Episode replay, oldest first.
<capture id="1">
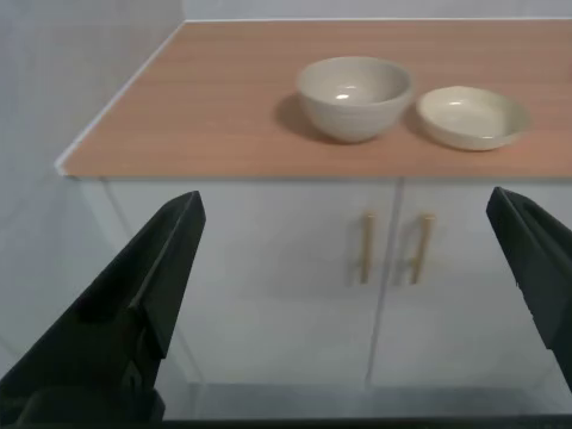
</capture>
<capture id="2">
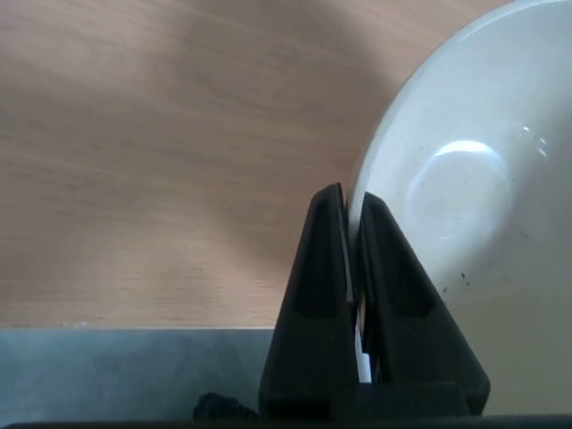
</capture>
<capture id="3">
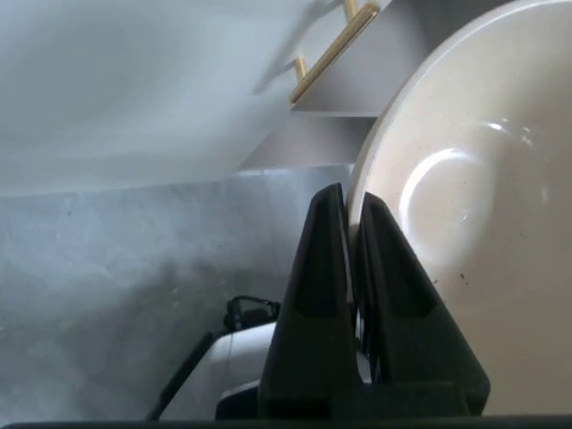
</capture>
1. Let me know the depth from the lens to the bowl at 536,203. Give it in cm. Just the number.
15.6
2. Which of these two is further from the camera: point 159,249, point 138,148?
point 159,249
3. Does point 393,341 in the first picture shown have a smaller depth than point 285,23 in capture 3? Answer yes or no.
no
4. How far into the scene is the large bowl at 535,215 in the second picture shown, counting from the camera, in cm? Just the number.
16.2
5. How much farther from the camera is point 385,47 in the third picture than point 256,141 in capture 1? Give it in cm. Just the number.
13.2
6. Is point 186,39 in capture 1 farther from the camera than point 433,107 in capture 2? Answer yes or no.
yes
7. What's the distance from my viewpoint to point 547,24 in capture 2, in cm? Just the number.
11.3
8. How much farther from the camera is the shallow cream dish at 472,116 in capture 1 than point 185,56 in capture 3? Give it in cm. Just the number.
19.7
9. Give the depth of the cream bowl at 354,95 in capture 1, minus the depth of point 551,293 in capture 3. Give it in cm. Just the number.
36.6
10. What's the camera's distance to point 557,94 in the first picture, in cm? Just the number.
55.7
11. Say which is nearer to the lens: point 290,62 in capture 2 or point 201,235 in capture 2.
point 201,235 in capture 2
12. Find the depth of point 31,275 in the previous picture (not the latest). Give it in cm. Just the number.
14.2
